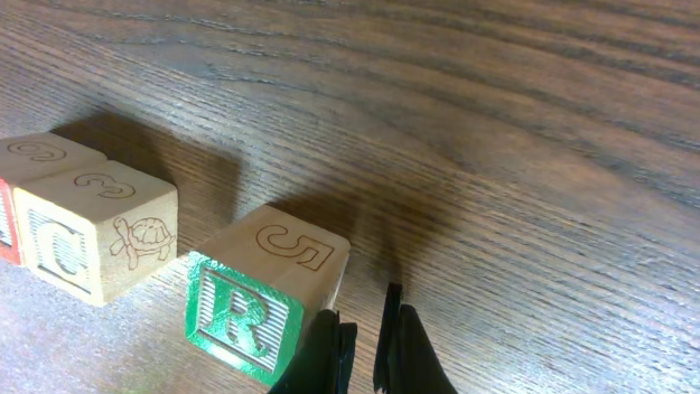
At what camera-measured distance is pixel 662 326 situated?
83 mm

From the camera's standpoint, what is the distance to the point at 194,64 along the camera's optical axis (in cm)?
9.9

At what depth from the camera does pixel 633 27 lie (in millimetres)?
66

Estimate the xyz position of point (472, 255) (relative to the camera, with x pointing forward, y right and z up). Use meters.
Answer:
(0.092, 0.031, -0.015)

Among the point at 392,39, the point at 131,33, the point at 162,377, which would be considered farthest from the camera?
the point at 162,377

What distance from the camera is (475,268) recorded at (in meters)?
0.09

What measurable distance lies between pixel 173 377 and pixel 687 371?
0.18 m

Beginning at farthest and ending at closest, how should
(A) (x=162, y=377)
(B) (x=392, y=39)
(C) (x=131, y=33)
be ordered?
1. (A) (x=162, y=377)
2. (C) (x=131, y=33)
3. (B) (x=392, y=39)

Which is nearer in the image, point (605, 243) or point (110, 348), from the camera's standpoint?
point (605, 243)

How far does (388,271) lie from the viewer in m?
0.10

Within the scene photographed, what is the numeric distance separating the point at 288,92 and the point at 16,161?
86mm

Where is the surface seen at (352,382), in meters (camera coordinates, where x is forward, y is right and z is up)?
(0.121, 0.001, -0.062)

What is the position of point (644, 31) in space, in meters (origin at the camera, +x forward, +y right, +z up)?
(0.066, 0.053, 0.030)

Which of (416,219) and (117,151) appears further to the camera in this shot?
(117,151)

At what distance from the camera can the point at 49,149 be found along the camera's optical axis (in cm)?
11.6

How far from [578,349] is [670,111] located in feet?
0.19

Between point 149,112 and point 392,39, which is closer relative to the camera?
point 392,39

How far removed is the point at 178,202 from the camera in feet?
0.39

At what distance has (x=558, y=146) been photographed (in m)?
0.08

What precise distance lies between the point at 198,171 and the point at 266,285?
0.05 meters

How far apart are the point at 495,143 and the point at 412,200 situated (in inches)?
0.93

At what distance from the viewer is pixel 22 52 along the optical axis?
0.391ft

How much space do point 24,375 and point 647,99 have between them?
1.018ft
